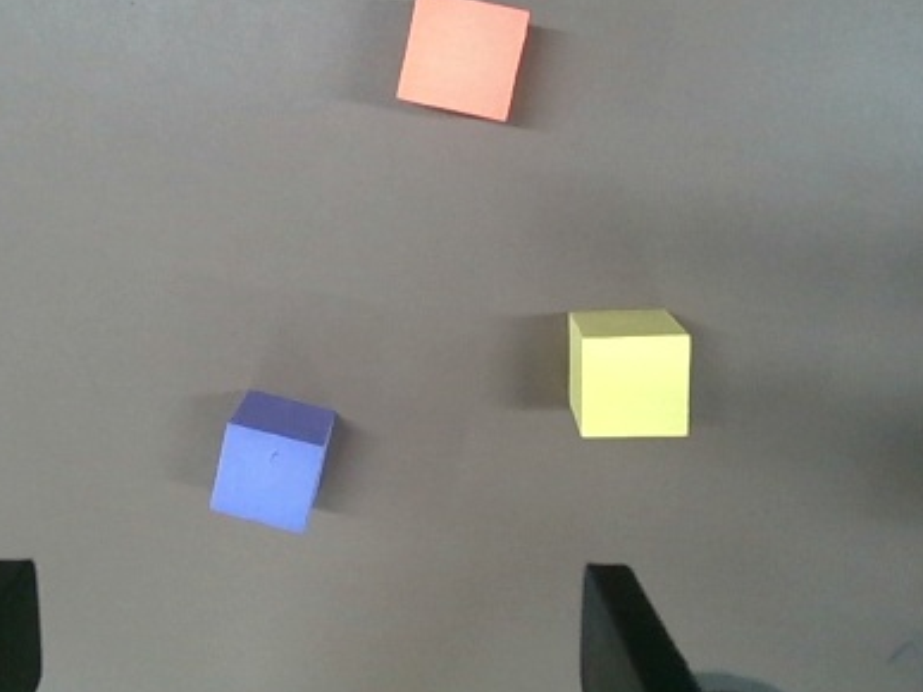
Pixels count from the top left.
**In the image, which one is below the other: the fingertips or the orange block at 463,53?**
The fingertips appear below the orange block at 463,53 in the image.

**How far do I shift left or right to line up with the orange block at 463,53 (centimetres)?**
6.2 centimetres to the right, roughly.

